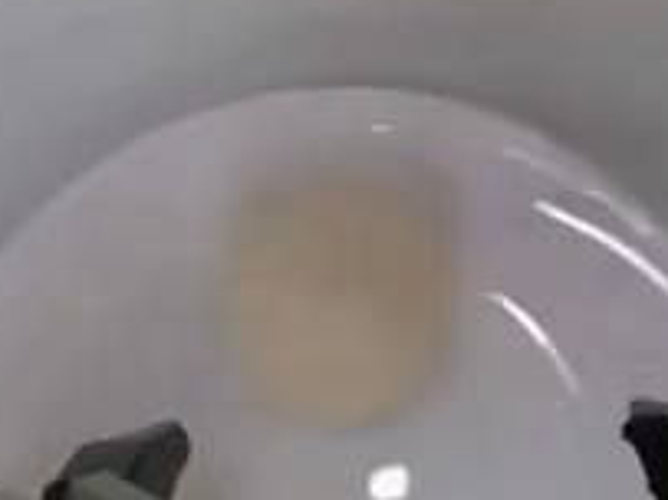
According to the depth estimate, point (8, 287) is 37 centimetres from the camera.
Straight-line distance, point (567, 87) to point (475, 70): 4 centimetres.
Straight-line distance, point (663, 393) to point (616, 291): 4 centimetres.
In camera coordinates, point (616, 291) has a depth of 40 centimetres.
